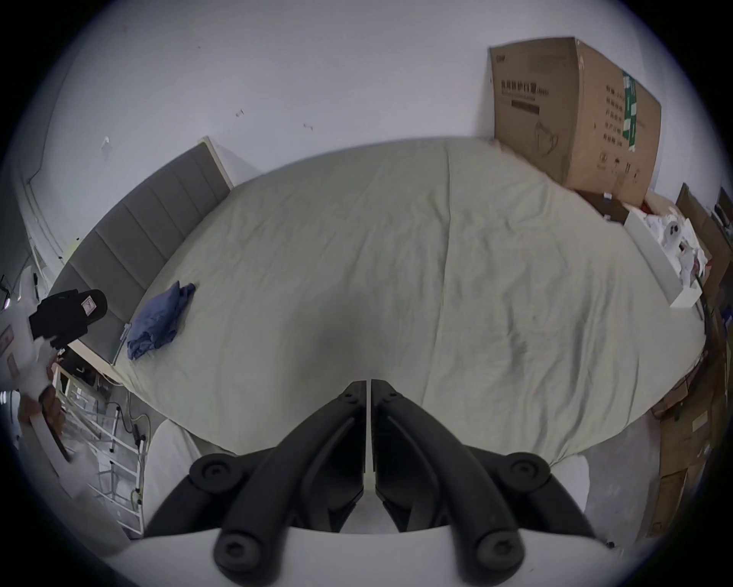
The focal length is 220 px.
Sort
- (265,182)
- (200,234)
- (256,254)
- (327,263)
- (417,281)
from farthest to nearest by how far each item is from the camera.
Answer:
(265,182) > (200,234) > (256,254) > (327,263) > (417,281)

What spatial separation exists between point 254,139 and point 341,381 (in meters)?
1.256

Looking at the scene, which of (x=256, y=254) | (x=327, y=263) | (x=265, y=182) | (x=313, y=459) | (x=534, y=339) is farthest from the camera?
(x=265, y=182)

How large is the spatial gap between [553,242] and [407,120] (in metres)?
0.892

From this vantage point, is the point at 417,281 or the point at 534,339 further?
the point at 417,281

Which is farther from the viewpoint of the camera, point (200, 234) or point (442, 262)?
point (200, 234)

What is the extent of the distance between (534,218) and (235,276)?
65.6cm

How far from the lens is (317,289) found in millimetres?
340

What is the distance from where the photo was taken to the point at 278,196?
66.5 cm

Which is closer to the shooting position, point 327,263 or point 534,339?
point 534,339

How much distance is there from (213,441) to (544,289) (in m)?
0.530

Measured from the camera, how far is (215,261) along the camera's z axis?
491mm

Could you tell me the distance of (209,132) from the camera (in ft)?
2.569

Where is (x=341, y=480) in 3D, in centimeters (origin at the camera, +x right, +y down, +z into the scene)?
(-1.0, 7.5, 6.5)

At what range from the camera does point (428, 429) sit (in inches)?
2.53

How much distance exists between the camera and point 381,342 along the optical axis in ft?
0.865

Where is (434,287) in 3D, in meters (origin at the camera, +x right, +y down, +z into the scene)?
(0.097, -0.009, 0.298)

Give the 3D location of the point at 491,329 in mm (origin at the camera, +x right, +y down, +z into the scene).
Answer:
(157, 45, 240)

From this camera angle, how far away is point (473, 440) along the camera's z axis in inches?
6.70

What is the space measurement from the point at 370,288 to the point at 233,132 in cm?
124.1

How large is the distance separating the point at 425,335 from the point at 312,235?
320 mm

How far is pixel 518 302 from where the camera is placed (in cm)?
25.4

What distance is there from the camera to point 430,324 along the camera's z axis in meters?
0.265
